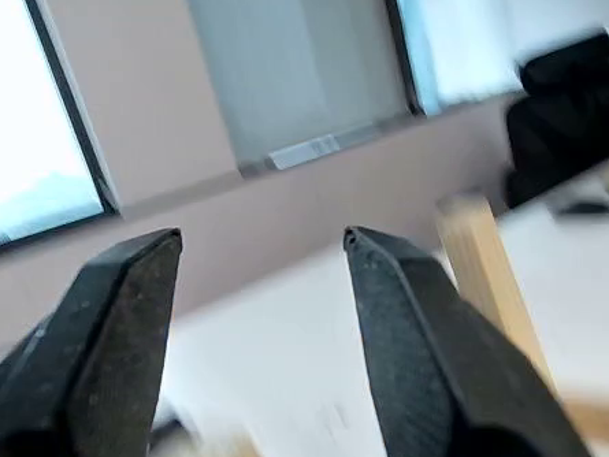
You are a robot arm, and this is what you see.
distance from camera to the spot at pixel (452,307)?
About 0.066 m
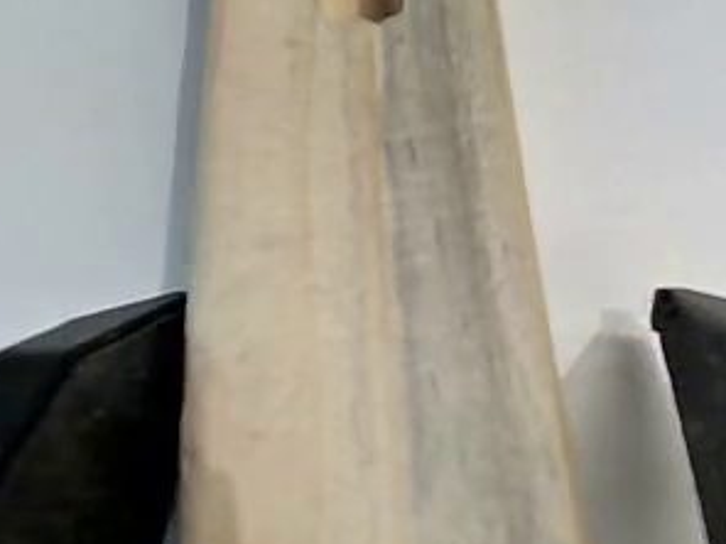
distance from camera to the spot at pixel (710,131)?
About 0.118 m
